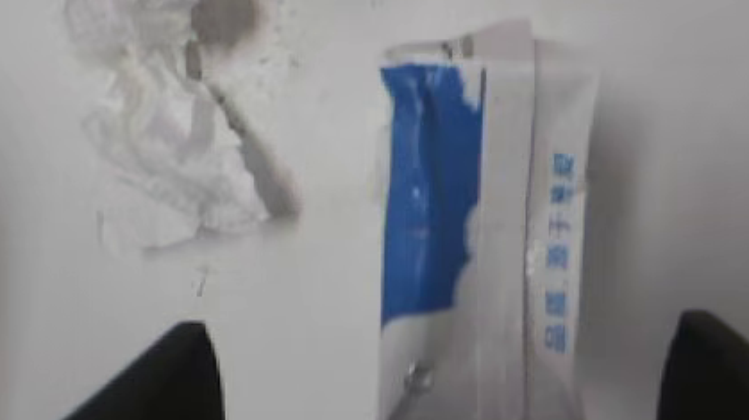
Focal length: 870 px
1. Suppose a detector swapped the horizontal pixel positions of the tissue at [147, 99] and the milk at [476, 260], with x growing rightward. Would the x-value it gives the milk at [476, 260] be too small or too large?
Too small.
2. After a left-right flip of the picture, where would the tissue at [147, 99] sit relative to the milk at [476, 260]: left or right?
Right.
